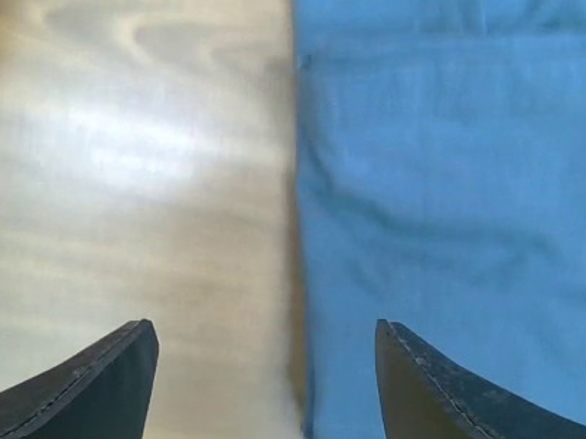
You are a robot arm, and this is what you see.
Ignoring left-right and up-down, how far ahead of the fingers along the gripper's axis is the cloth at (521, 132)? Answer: 5.1 inches
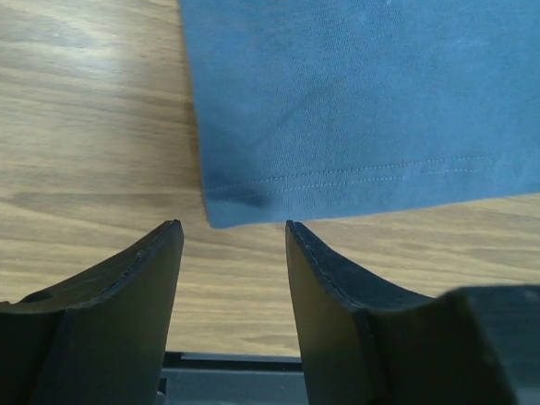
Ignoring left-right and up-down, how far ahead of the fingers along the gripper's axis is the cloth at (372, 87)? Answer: 1.2 inches
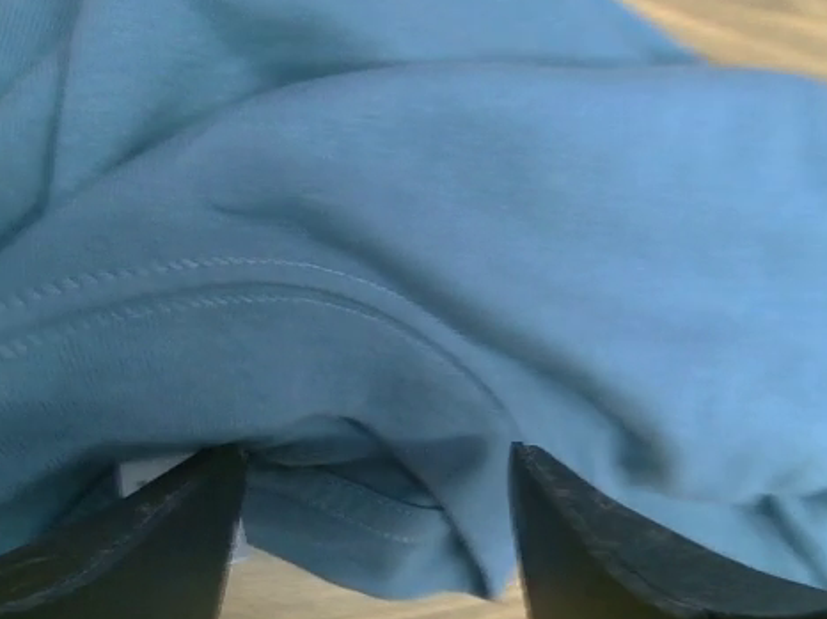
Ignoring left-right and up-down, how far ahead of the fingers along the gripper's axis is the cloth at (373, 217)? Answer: 0.9 inches
